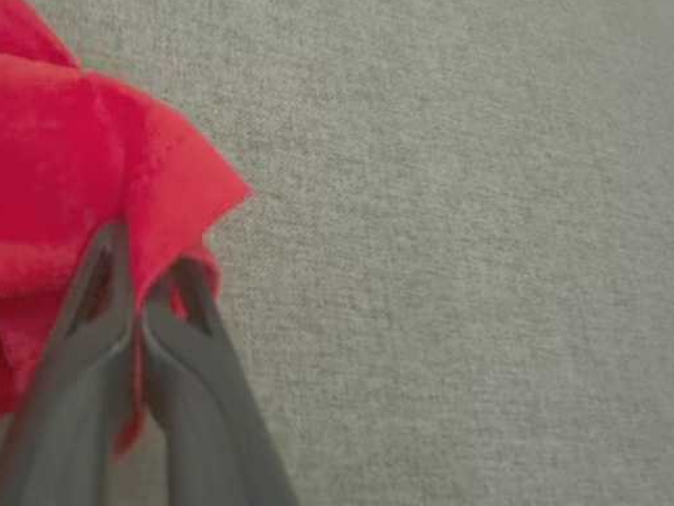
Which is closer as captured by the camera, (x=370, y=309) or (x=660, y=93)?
(x=370, y=309)

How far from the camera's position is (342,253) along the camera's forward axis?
141 mm

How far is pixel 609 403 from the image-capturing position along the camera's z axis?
17.1 cm

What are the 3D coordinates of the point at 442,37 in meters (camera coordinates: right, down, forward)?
(0.029, -0.062, 0.193)

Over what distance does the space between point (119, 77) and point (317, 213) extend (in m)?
0.051

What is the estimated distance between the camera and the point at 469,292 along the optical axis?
0.519 ft

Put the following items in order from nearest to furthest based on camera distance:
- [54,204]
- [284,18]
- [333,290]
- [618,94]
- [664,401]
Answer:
[54,204] < [333,290] < [284,18] < [664,401] < [618,94]

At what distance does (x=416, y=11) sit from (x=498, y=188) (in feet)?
0.189

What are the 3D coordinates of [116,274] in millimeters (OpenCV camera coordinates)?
(-30, 3, 86)

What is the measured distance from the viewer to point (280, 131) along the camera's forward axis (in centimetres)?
14.5

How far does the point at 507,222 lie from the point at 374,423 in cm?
6.9

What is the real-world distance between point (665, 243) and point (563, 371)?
0.225ft

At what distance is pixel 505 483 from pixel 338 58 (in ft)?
0.340

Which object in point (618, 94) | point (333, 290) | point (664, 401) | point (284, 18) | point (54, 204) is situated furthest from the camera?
point (618, 94)

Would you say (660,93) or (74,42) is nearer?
(74,42)

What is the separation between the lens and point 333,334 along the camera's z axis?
13.2cm

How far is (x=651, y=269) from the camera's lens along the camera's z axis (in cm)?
20.2

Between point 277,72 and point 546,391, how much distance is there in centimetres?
9.5

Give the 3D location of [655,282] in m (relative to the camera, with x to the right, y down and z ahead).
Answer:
(0.084, 0.007, 0.201)

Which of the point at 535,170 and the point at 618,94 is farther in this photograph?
the point at 618,94

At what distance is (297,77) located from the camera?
0.155 m

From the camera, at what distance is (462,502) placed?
0.136 metres

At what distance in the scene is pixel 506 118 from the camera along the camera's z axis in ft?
0.632
